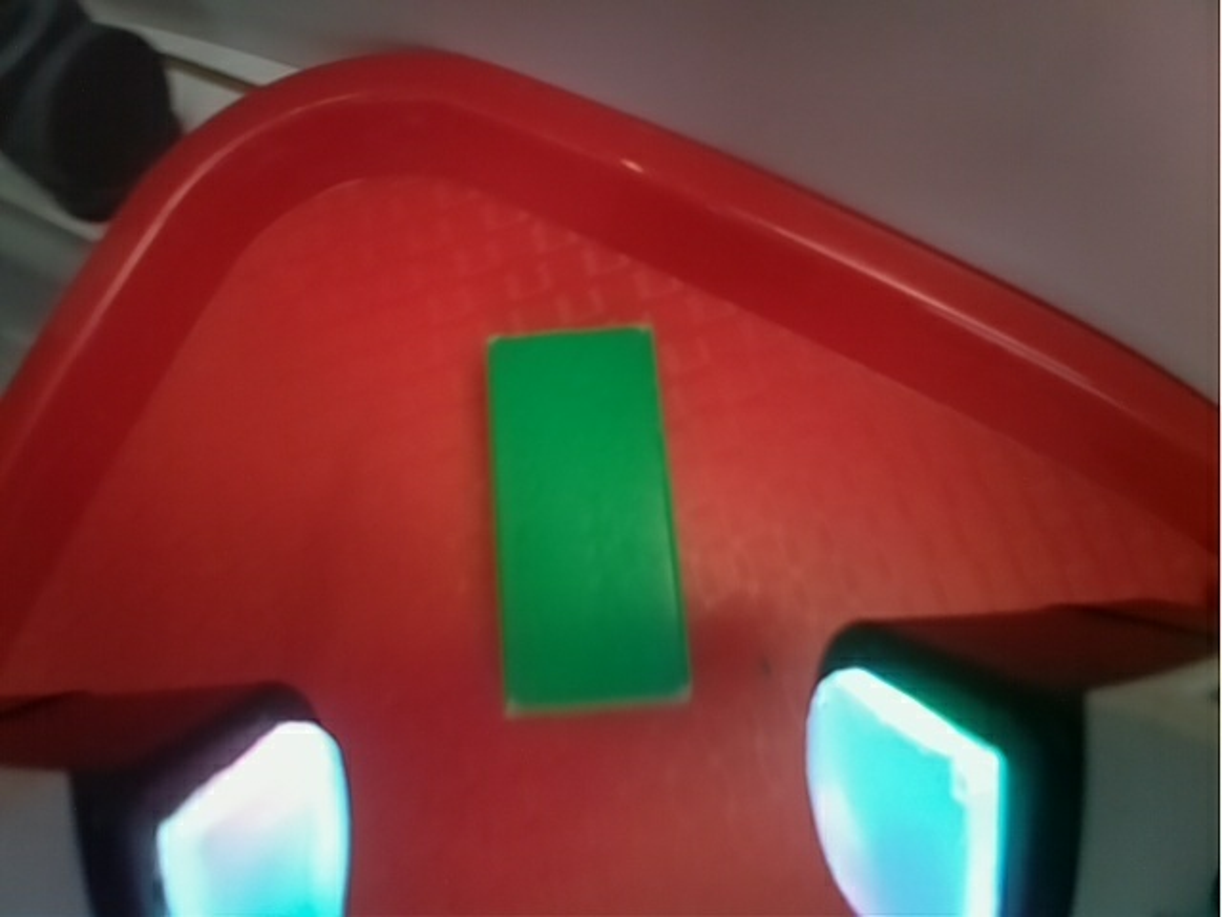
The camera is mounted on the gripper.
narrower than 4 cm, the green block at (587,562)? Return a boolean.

true

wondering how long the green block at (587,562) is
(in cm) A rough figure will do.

6

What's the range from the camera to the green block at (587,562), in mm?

99

